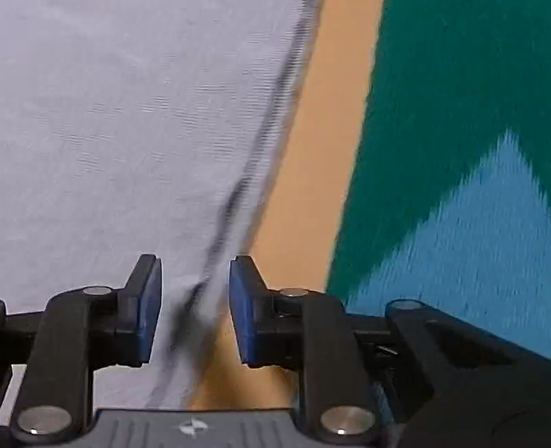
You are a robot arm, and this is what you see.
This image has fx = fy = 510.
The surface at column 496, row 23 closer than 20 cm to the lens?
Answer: yep
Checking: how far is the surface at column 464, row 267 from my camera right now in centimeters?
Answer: 11.8 cm from the camera.
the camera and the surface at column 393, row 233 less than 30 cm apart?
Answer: yep
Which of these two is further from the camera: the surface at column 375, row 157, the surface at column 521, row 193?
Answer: The surface at column 375, row 157, it's more distant.
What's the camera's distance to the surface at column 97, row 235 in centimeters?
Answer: 21.3 cm from the camera.
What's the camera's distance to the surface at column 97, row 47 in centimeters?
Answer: The surface at column 97, row 47 sits about 26.1 cm away.
